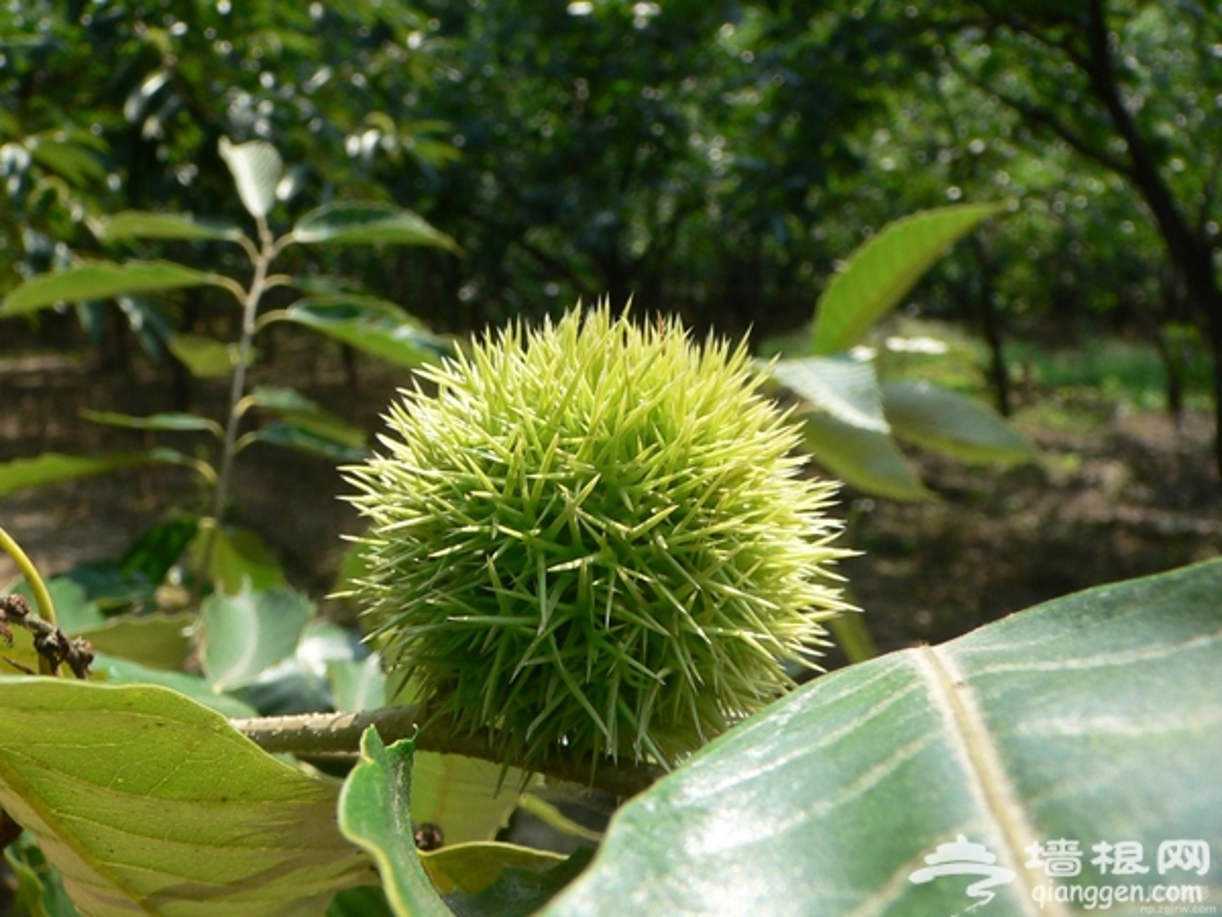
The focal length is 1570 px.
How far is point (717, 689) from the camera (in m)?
0.226
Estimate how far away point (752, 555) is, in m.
0.229
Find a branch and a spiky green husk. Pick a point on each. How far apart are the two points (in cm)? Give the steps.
Branch: at (426, 740), depth ≈ 22.4 cm
Spiky green husk: at (593, 541), depth ≈ 22.1 cm
Gap in the image plane ≈ 3.7 cm
Depth gap = 22.4 − 22.1 = 0.3 cm
Straight-line distance = √(gap in the image plane² + depth gap²) = √(3.7² + 0.3²) = 3.7 cm
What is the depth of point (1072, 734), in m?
0.167
